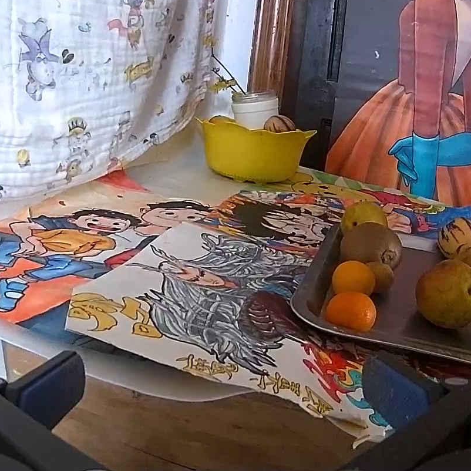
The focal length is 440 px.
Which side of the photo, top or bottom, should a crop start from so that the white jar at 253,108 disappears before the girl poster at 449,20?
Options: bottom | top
bottom
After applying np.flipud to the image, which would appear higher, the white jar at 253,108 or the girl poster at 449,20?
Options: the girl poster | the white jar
the white jar
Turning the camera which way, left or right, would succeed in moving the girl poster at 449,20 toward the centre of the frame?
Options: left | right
right
